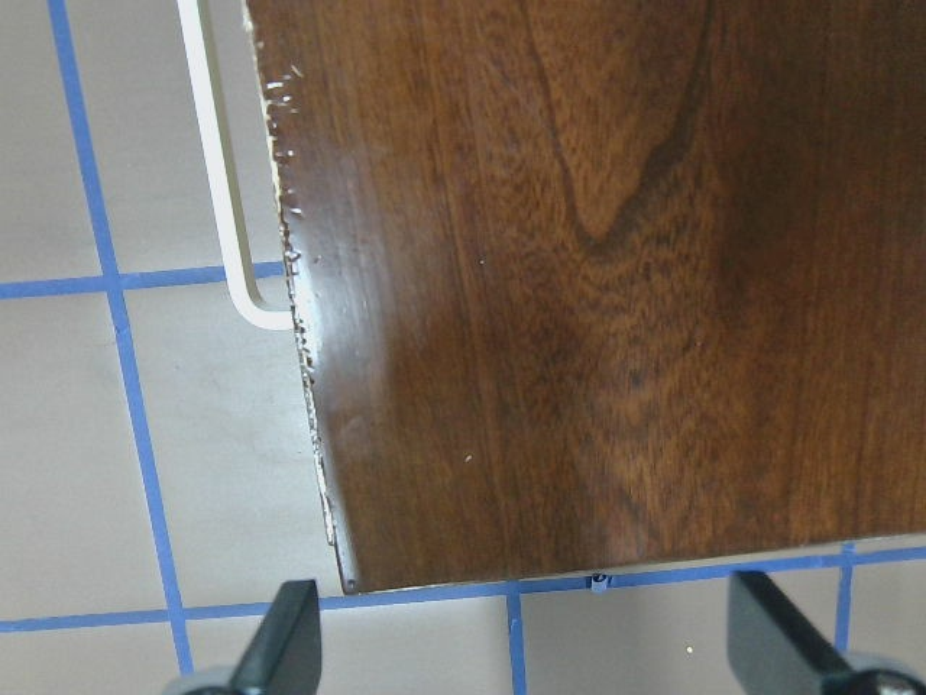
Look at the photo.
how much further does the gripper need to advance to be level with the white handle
That'd be 11.9 centimeters.
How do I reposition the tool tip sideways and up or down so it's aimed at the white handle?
Shift 10.2 centimeters to the left and 6.3 centimeters up.
